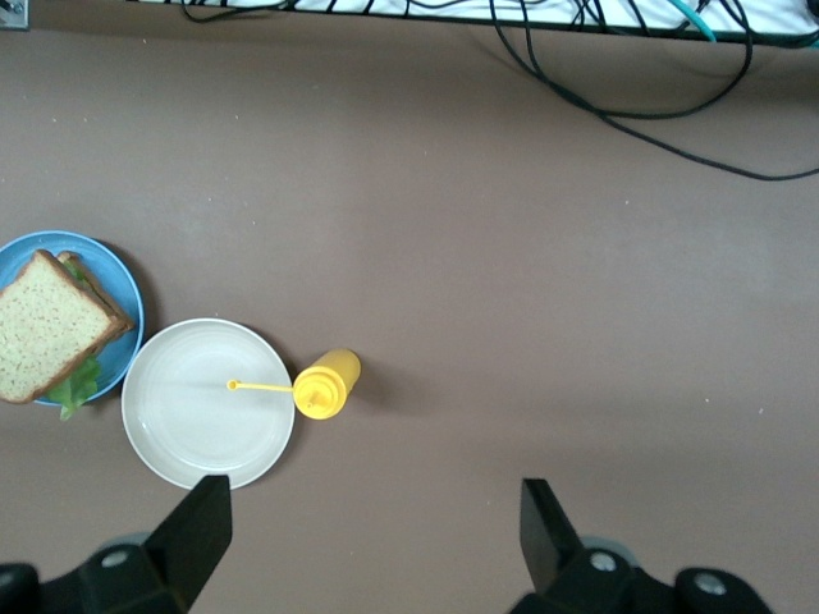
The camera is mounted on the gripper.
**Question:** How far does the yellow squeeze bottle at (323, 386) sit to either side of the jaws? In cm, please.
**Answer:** 6.5 centimetres left

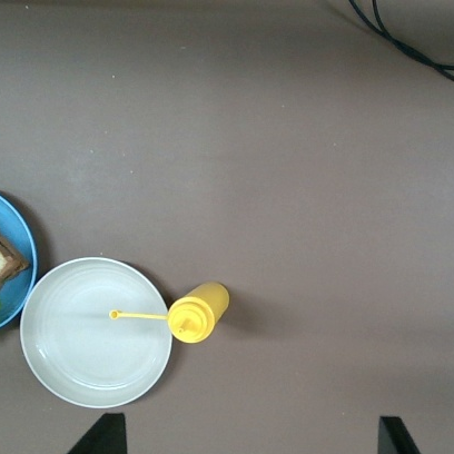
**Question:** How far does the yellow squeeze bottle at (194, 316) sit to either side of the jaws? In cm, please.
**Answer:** 7.6 centimetres left

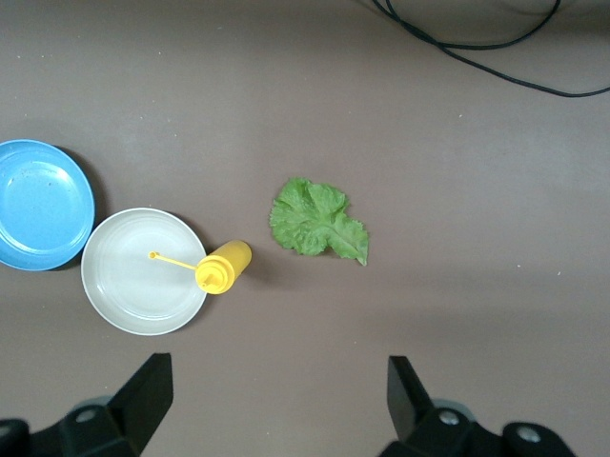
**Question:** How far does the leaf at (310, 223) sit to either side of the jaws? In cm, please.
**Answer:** 1.9 centimetres right

